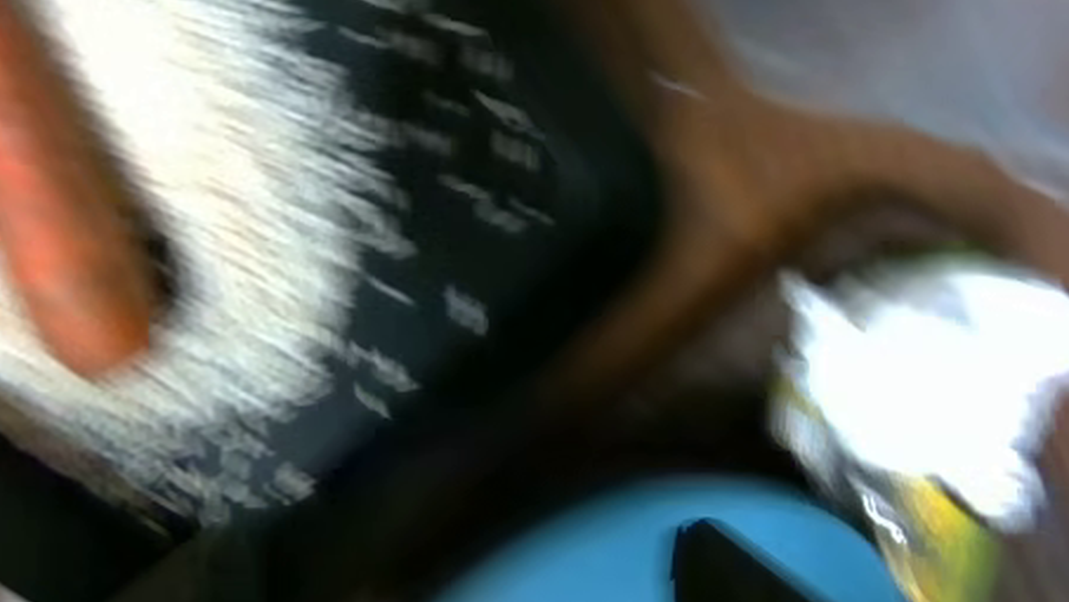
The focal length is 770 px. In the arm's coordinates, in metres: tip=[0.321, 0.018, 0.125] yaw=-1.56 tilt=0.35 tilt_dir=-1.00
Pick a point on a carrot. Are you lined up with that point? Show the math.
Carrot: at (3, 90)
Where the gripper would land: (317, 287)
Offset right in the picture: about -0.067 m
Offset up in the picture: about 0.054 m
Picture right, in the arm's axes = (cos(yaw), sin(yaw)) = (cos(-1.56), sin(-1.56)) = (0.011, -1.000)
Picture up, in the arm's axes = (-sin(yaw), cos(yaw)) = (1.000, 0.011)
Move = offset right * picture right + offset up * picture up = -0.067 * (0.011, -1.000) + 0.054 * (1.000, 0.011) = (0.053, 0.068) m
New position = tip + move = (0.321, 0.018) + (0.053, 0.068) = (0.374, 0.086) m
Length of the move = sqrt(0.053^2 + 0.068^2) = 0.086 m
Lined up (within 0.02 m)? 0.086 >= 0.02, so no
